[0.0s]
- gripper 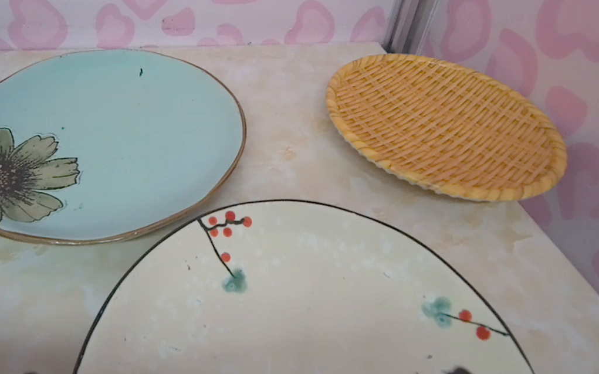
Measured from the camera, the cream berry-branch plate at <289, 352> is 19 cm away.
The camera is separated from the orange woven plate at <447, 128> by 34 cm.
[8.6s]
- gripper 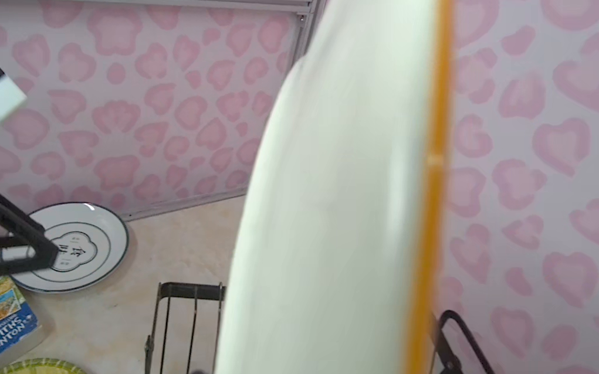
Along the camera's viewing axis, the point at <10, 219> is 23 cm out.
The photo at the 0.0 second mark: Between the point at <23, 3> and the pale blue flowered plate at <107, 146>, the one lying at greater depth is the point at <23, 3>.
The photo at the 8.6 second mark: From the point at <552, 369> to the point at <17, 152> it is 86 cm.
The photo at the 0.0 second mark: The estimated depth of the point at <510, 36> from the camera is 38 cm.
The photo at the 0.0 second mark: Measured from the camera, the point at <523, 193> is 27 cm away.
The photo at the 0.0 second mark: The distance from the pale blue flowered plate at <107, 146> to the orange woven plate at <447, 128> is 27 cm.
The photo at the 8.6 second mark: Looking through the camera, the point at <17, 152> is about 61 cm away.
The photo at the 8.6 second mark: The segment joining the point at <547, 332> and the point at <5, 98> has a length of 67 cm.
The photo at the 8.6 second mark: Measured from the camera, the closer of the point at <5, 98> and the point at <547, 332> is the point at <5, 98>.
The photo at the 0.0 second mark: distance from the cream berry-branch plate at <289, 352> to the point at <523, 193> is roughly 18 cm
